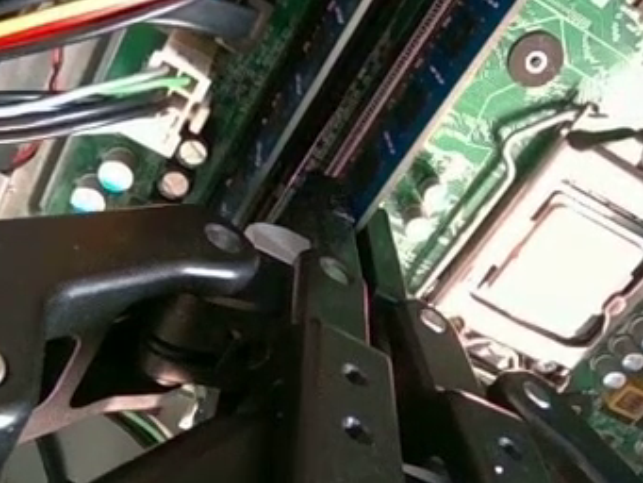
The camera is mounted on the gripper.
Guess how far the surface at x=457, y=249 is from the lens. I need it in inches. From the lens, the surface at x=457, y=249 is about 7.3 inches away.
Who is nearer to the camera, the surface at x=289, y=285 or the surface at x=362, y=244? Of the surface at x=289, y=285 and the surface at x=362, y=244, nearest the camera position is the surface at x=289, y=285.
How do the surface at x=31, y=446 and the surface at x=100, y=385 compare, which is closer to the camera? Between the surface at x=31, y=446 and the surface at x=100, y=385, the one more in the foreground is the surface at x=100, y=385.
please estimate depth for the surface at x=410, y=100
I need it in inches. The distance between the camera and the surface at x=410, y=100 comes out to 5.9 inches.
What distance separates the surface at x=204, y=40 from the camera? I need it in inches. The surface at x=204, y=40 is at a depth of 5.8 inches.
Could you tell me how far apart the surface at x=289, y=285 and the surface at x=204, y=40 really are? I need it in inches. In the real scene, the surface at x=289, y=285 and the surface at x=204, y=40 are separated by 2.2 inches, point to point.
